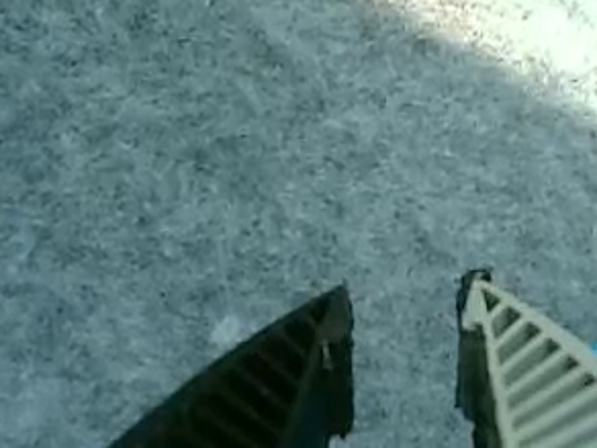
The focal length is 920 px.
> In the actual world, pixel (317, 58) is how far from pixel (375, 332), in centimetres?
5.4
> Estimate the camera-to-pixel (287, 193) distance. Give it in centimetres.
17.7
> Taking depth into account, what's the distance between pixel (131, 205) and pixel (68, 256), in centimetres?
1.5
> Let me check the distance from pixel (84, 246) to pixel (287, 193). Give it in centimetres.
3.9
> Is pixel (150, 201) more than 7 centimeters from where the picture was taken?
yes
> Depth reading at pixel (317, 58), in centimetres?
17.5
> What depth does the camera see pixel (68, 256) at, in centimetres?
17.9
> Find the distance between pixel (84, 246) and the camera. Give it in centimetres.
17.9
